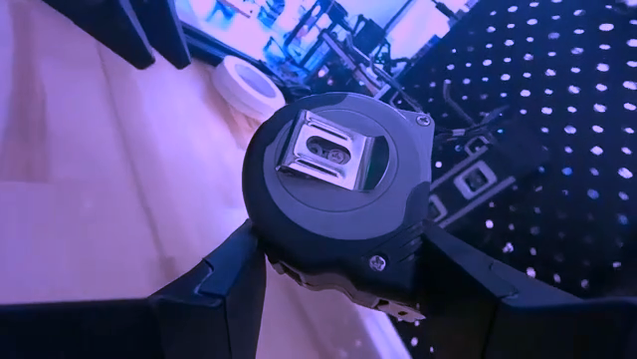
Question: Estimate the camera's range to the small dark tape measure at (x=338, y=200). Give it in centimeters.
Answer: 8.8 centimetres

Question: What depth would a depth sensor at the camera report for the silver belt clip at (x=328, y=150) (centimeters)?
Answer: 9.4 centimetres

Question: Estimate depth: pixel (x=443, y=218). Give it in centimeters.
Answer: 30.1 centimetres

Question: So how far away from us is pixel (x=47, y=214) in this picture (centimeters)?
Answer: 20.1 centimetres

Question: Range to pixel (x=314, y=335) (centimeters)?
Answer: 28.4 centimetres

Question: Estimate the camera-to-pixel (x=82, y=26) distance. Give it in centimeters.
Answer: 16.9 centimetres

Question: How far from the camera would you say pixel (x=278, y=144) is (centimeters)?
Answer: 9.6 centimetres

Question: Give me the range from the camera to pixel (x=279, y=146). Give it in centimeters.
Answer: 9.6 centimetres

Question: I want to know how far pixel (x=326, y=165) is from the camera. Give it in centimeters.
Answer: 9.1 centimetres

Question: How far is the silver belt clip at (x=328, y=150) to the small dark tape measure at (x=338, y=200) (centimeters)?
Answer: 1.6 centimetres

